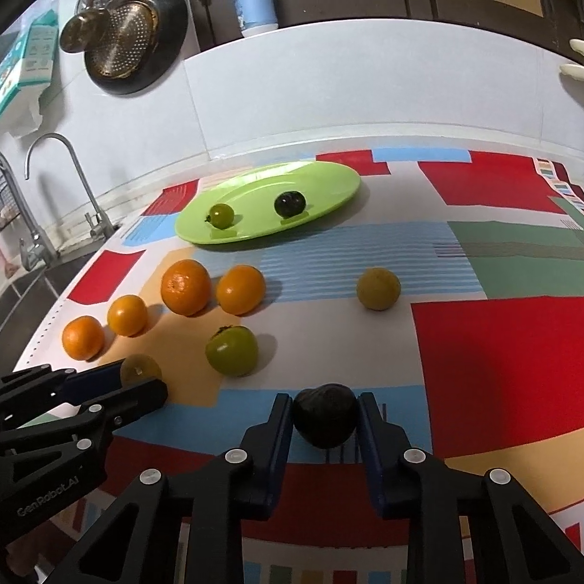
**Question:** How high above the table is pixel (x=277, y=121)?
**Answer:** 8.1cm

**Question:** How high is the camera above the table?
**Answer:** 12.9cm

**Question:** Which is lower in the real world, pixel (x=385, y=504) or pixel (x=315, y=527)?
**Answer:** Pixel (x=315, y=527)

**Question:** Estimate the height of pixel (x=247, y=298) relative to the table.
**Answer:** 1.6cm

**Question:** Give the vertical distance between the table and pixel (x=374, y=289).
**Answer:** 1.8cm

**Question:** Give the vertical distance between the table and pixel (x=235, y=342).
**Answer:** 2.3cm

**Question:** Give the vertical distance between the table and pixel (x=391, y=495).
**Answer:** 5.2cm

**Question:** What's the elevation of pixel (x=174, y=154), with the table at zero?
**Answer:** 7.5cm

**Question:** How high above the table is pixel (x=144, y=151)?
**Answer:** 10.4cm

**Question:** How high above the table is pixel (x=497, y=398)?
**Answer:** 0.0cm

